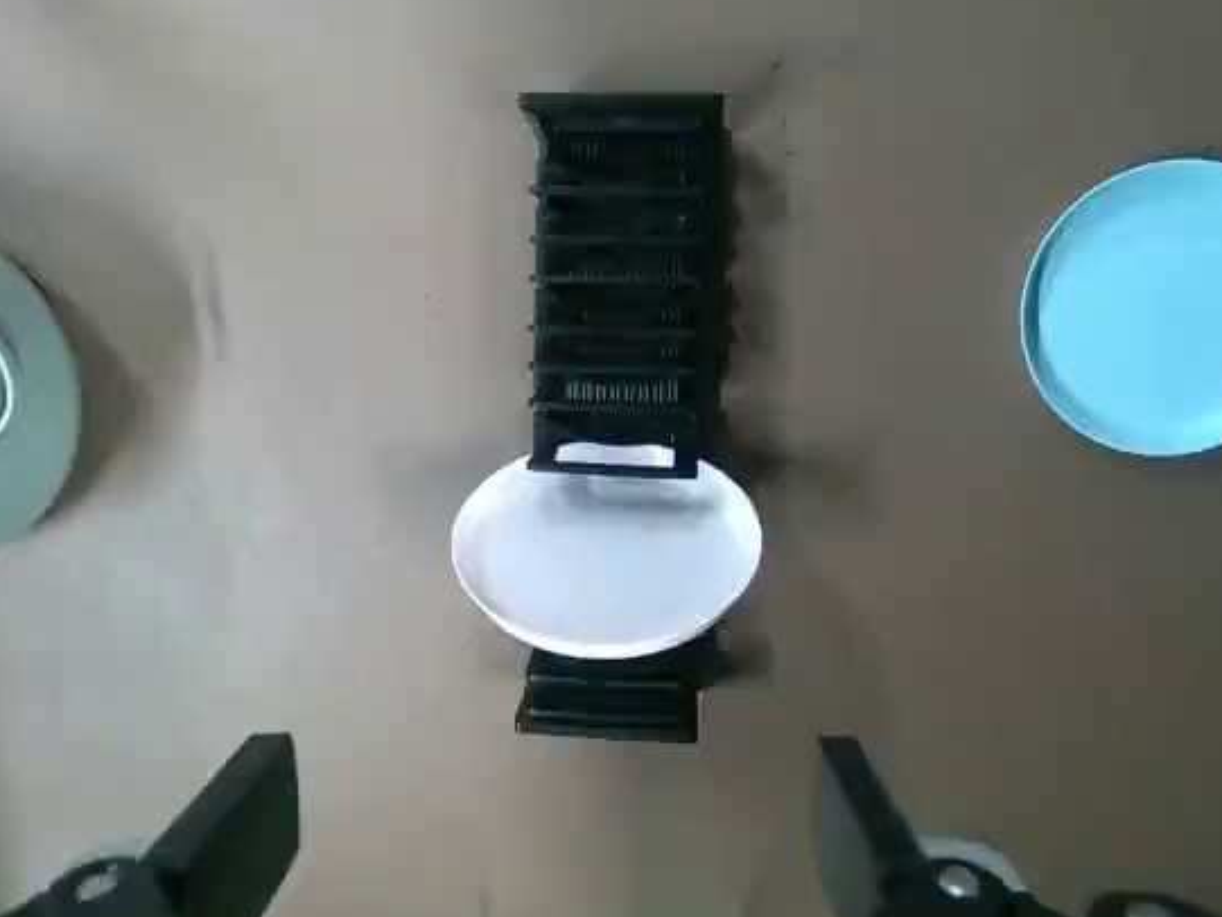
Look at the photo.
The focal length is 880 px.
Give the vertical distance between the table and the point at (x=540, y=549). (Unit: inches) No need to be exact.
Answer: 3 in.
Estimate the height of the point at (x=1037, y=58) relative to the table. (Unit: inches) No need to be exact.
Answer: 0 in.
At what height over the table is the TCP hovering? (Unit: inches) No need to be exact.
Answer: 18 in.
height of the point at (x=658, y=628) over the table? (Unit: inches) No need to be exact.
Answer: 6 in.
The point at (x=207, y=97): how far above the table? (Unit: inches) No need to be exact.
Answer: 0 in.
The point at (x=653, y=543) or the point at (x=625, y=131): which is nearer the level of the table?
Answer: The point at (x=625, y=131).
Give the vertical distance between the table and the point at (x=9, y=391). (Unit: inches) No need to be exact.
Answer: 4 in.
